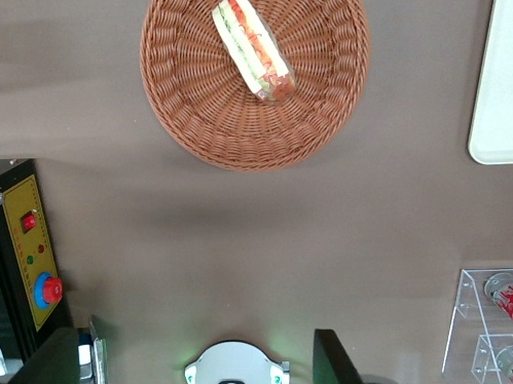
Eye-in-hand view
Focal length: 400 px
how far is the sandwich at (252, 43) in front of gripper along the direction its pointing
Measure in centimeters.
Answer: 33.5 cm.
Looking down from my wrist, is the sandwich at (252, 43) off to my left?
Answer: No.
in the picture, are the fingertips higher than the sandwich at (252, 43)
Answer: No.
